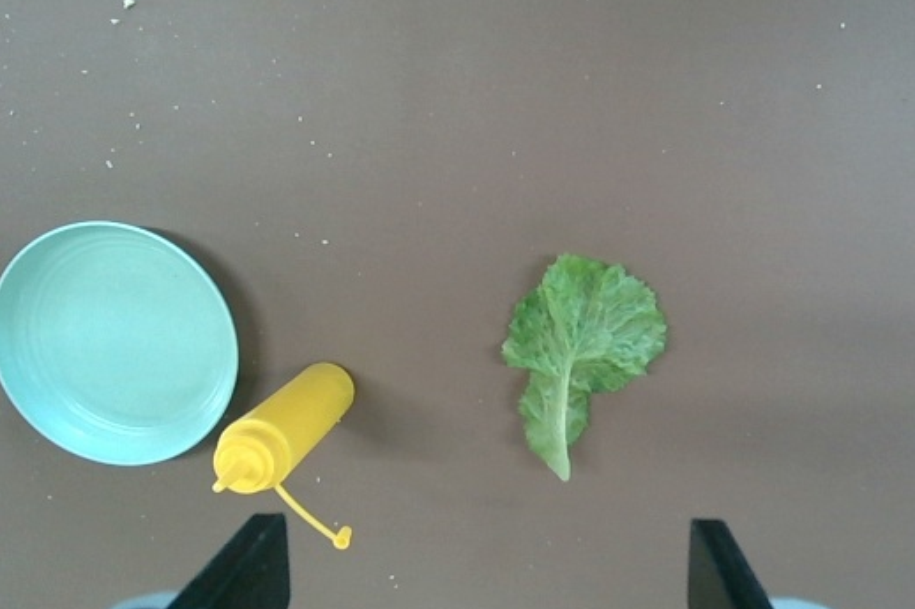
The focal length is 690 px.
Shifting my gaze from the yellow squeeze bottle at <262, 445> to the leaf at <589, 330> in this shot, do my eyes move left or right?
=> Right.
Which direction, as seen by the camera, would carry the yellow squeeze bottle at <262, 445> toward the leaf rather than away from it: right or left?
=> Right.
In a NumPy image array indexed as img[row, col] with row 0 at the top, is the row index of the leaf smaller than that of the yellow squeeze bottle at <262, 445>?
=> Yes.
